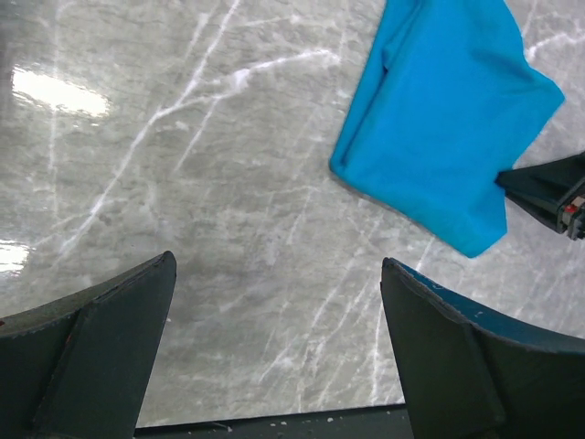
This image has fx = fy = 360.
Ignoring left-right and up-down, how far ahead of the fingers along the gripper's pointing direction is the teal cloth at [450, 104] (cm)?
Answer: around 23.9 cm
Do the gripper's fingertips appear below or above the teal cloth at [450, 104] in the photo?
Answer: below
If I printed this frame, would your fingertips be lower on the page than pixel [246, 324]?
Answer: no
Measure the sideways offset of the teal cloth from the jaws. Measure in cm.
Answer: right 16.2 cm
